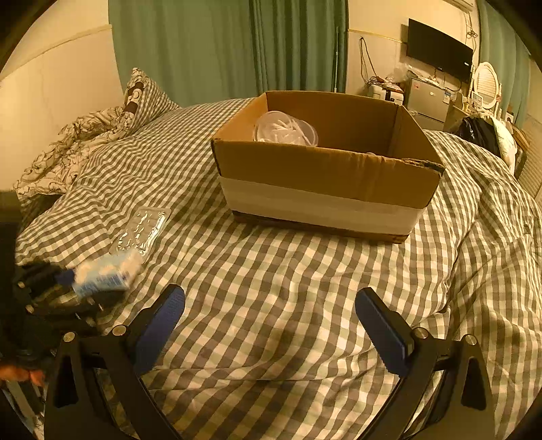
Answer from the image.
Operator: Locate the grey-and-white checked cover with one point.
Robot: (271, 288)
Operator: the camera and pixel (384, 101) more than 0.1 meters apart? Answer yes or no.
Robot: Yes.
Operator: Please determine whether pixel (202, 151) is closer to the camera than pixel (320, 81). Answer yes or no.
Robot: Yes.
